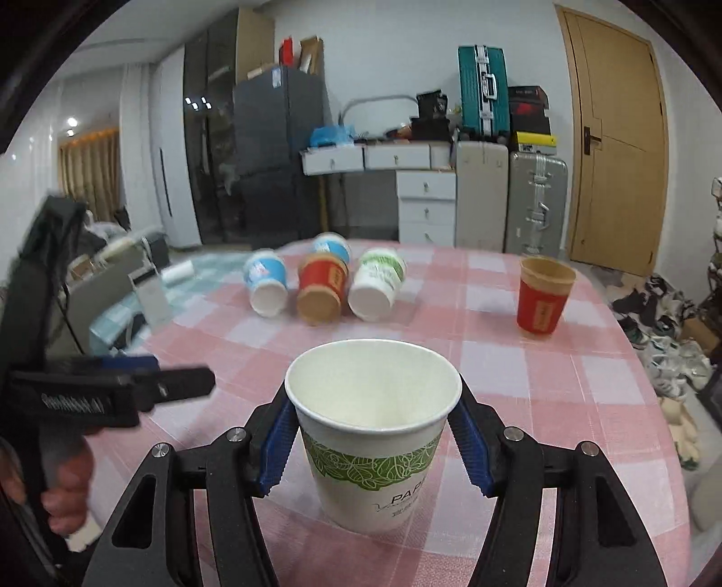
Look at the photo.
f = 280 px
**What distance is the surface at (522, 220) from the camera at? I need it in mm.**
about 1391 millimetres

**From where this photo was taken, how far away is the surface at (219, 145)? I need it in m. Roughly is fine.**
about 1.86 metres

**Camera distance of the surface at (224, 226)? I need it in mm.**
about 2299 millimetres

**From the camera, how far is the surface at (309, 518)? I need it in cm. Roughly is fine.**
about 15 centimetres

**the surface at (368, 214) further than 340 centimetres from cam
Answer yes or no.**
no

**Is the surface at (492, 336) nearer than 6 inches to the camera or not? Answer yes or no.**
no

